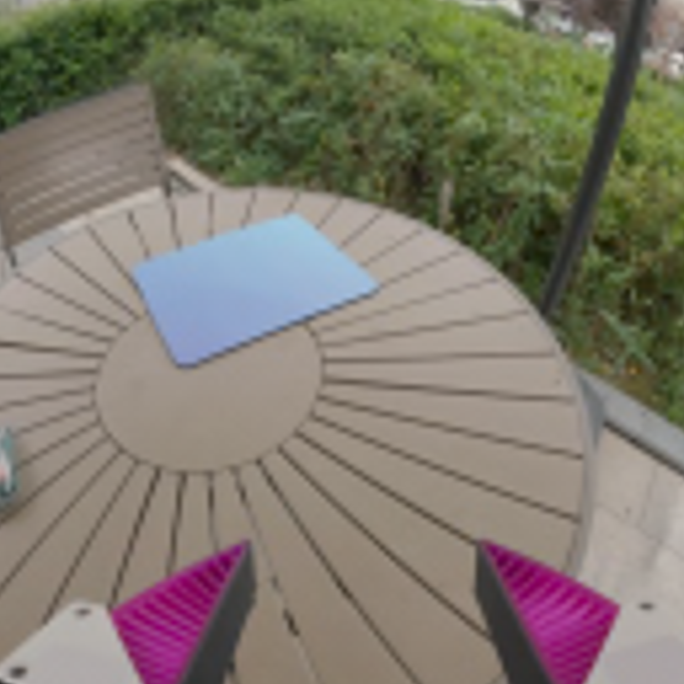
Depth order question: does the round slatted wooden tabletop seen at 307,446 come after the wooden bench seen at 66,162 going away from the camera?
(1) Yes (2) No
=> 2
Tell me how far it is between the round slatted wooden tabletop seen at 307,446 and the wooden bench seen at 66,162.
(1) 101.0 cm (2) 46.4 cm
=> 1
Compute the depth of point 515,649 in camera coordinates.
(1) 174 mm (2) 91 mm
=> 2
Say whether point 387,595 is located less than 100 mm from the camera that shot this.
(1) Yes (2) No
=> 2
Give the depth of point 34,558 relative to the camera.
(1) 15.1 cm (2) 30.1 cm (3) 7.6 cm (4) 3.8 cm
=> 2
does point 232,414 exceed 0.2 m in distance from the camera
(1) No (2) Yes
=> 2
